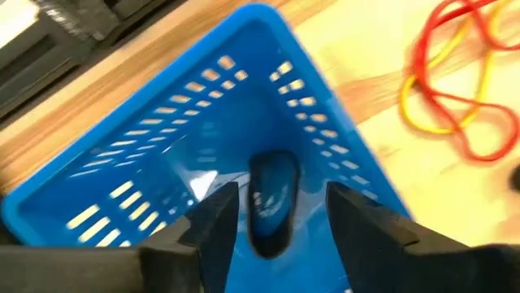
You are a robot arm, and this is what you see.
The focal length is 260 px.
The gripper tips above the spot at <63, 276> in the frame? Yes.
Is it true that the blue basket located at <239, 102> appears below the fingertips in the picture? No.
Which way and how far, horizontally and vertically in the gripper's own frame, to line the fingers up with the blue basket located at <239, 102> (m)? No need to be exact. In the gripper's frame, pointing the fingers straight at the blue basket located at <239, 102> calls for a shift of 0.02 meters to the left and 0.03 meters up.
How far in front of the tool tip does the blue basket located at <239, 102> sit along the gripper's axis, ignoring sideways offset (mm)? That'd be 35 millimeters.
